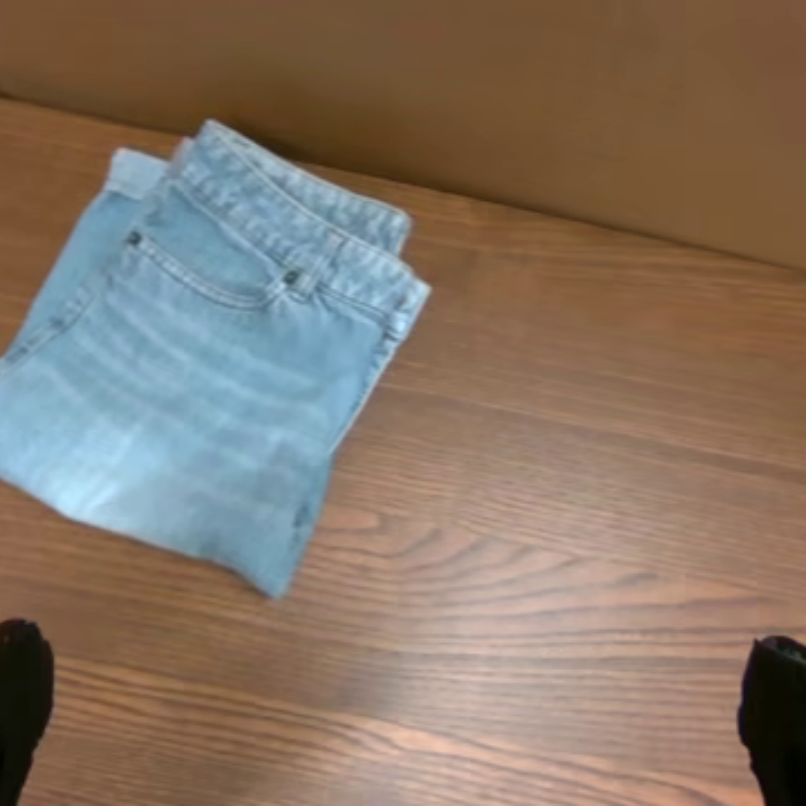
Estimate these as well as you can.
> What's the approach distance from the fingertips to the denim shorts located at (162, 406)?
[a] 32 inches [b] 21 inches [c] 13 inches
c
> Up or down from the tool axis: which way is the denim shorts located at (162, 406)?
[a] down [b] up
a
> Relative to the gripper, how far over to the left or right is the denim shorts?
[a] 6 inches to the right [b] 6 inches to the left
b
